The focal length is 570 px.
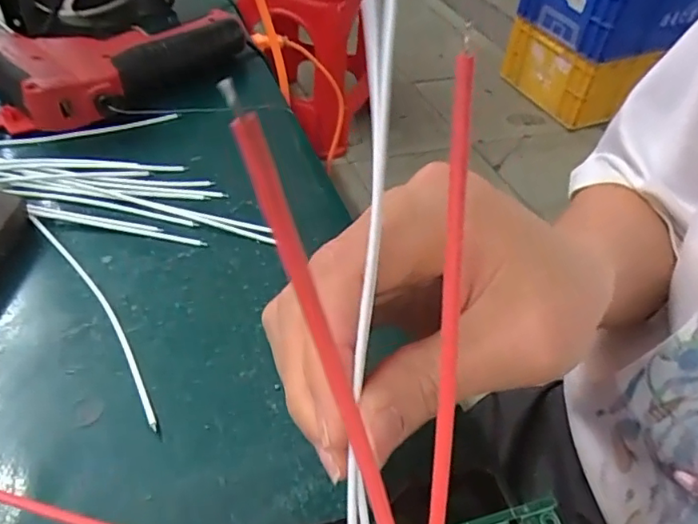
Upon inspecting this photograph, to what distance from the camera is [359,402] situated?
0.137 m

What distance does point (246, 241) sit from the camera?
0.882 feet

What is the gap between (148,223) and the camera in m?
0.270

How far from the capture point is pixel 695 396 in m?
0.219

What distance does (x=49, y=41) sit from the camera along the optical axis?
33.4 cm

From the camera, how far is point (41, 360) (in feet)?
0.705

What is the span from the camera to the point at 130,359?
8.52 inches

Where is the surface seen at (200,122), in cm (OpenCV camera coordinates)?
(-8.7, -8.2, 32.8)

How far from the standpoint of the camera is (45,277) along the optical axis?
244mm

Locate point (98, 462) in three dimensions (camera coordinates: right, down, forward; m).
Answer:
(-0.084, 0.067, 0.189)

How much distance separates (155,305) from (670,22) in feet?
6.075

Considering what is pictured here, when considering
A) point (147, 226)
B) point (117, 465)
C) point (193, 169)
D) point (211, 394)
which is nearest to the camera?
point (117, 465)

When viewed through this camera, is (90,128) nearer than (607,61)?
Yes

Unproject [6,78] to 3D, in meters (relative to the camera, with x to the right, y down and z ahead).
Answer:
(-0.197, -0.106, 0.316)

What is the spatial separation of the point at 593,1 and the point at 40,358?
5.859ft

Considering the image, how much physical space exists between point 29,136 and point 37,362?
0.159 meters

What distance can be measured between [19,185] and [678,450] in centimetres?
32.2

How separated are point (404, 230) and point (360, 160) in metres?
1.450

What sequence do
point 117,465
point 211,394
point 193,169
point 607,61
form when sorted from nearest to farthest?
point 117,465
point 211,394
point 193,169
point 607,61

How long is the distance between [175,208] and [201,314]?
69 mm

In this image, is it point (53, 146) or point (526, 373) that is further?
point (53, 146)

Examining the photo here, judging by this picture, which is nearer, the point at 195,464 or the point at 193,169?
the point at 195,464

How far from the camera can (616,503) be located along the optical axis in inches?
10.30
